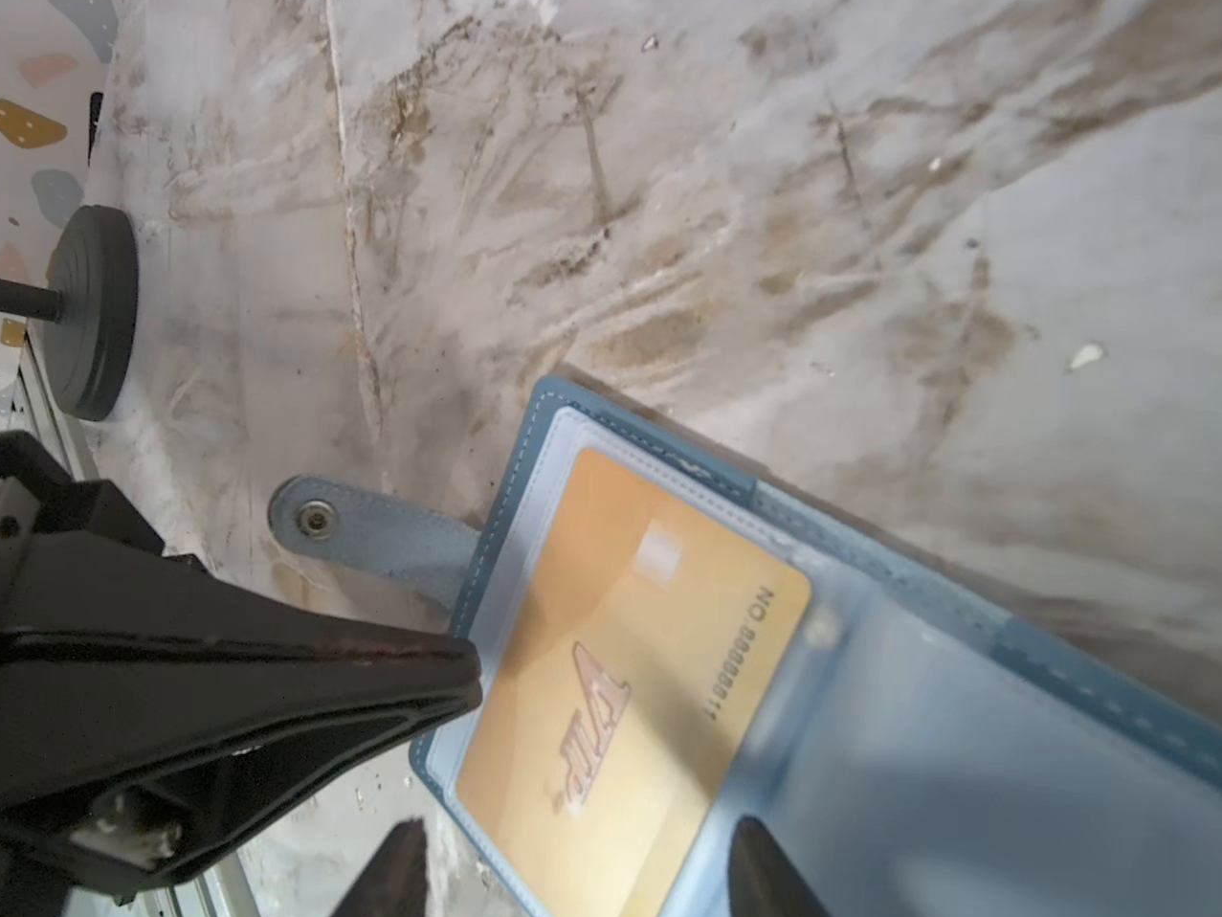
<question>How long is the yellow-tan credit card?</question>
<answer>8.5 cm.</answer>
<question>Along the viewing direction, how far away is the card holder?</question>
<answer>8.1 cm.</answer>
